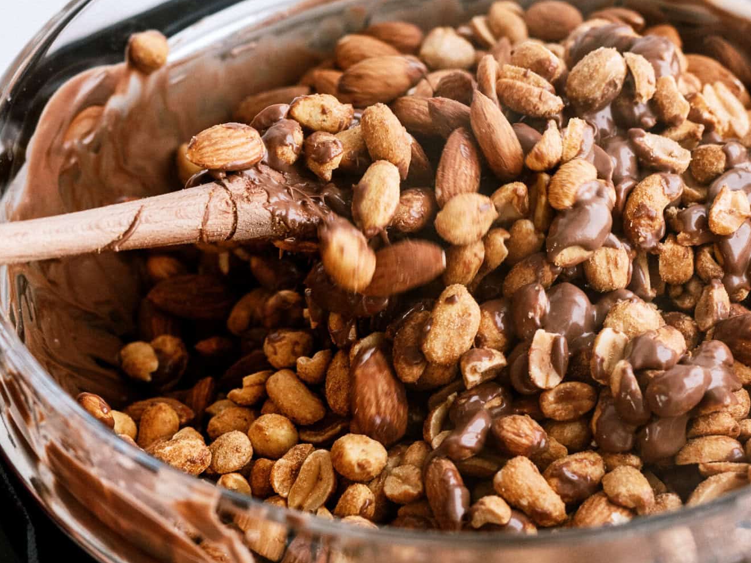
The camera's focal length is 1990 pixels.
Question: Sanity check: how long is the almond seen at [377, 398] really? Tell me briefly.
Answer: I'd put the almond seen at [377, 398] at 0.9 in.

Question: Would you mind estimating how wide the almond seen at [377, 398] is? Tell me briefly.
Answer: The almond seen at [377, 398]: about 0.5 in.

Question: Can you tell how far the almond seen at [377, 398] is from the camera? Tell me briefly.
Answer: It's 17.3 in away.

